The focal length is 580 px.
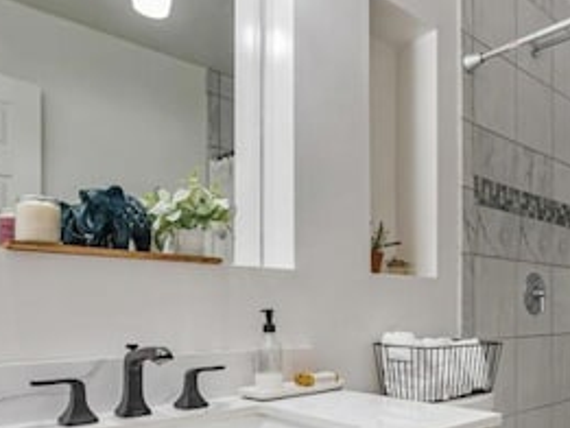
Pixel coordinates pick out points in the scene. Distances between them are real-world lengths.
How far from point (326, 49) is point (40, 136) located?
0.69 m

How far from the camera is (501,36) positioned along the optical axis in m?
2.09

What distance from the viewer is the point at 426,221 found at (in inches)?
69.4

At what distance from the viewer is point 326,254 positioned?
1.44 metres

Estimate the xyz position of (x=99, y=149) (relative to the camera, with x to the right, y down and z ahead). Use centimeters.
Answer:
(-35, -11, 125)

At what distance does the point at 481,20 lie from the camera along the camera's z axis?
201 cm

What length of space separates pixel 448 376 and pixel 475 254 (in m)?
0.58

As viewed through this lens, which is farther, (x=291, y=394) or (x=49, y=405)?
(x=291, y=394)

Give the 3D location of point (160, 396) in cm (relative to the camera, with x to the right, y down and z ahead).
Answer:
(-23, 35, 111)

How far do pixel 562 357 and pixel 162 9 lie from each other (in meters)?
1.89

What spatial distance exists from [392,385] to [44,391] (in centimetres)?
79

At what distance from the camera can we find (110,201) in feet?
3.85

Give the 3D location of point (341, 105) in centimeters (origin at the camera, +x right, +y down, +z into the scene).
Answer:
(16, -26, 152)

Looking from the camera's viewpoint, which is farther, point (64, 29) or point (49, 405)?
point (64, 29)

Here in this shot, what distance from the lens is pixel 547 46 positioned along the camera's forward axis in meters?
2.14

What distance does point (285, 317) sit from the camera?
4.39 ft

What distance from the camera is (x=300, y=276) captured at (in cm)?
138

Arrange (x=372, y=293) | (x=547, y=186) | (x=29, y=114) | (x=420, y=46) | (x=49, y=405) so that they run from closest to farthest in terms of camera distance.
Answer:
(x=49, y=405)
(x=29, y=114)
(x=372, y=293)
(x=420, y=46)
(x=547, y=186)

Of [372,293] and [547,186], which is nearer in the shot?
[372,293]

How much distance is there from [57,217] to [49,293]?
134 mm

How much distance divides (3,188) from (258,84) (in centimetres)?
62

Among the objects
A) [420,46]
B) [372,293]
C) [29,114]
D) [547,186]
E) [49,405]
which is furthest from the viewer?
[547,186]

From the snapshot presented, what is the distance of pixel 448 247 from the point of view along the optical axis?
69.7 inches
